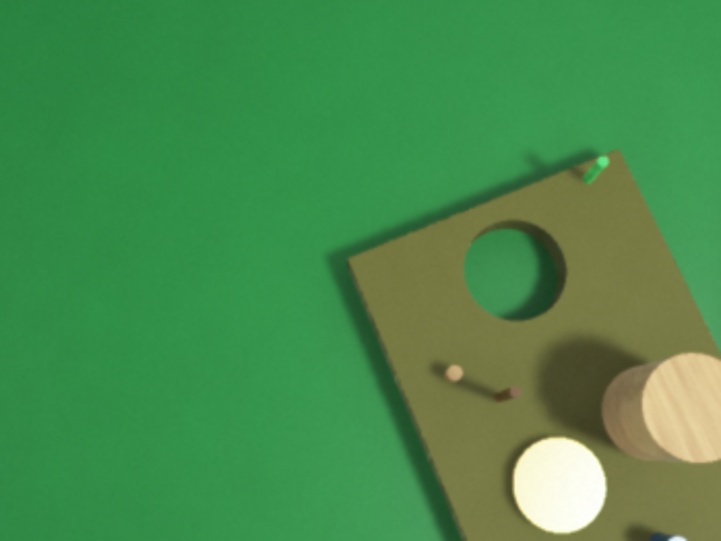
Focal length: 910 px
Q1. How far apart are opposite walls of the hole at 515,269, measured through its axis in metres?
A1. 0.049

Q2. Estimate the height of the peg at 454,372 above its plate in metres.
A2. 0.012

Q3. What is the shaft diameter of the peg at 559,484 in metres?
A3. 0.041

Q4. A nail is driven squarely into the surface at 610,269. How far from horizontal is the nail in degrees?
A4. 90

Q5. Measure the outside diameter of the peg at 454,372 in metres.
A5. 0.007

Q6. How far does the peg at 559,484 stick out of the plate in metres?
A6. 0.007

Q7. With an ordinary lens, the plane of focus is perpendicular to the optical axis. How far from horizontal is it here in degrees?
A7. 11

